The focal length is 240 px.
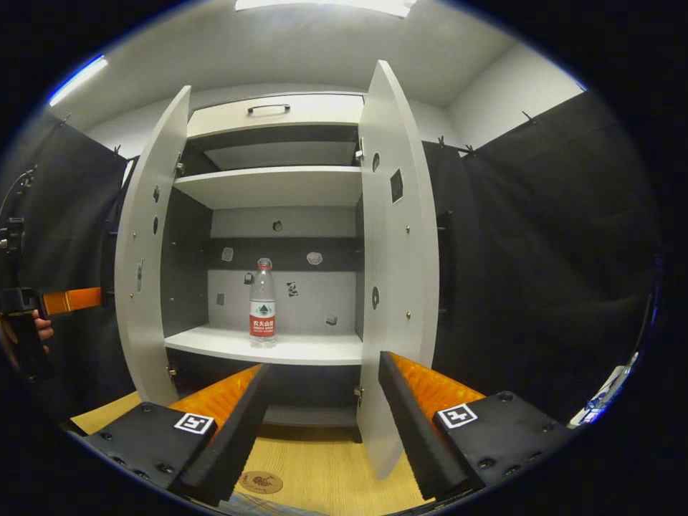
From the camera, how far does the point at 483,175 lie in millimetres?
1007

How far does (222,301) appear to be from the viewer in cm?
71.7

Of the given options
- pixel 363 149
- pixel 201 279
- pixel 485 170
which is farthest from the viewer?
pixel 485 170

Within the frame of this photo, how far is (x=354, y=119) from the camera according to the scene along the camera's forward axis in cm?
51.8

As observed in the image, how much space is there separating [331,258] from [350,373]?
0.448 meters

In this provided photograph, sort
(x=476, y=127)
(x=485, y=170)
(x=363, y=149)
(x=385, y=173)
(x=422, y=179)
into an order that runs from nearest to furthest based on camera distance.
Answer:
(x=422, y=179), (x=385, y=173), (x=363, y=149), (x=485, y=170), (x=476, y=127)

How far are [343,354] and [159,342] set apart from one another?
476mm

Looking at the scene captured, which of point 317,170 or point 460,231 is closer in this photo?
point 317,170

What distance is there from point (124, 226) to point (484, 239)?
53.50 inches

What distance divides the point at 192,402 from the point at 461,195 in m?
1.297

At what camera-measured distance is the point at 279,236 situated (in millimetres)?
764

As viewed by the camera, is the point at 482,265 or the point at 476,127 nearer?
the point at 482,265

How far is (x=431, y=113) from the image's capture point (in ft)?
5.703

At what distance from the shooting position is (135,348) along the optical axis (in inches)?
11.59

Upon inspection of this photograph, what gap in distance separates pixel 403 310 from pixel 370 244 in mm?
229

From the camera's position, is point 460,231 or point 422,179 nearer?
point 422,179

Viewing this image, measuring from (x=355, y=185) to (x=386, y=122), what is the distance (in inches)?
11.84

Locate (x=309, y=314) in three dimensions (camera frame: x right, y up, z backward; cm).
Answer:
(-11.4, -22.0, -75.6)

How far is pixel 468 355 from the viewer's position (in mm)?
955

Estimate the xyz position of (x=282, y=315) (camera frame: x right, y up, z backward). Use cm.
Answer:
(-20.8, -22.6, -74.3)

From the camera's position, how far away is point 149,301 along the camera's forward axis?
1.243 feet

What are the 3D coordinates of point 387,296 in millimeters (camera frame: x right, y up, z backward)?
(66, -65, -335)

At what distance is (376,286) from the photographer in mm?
409
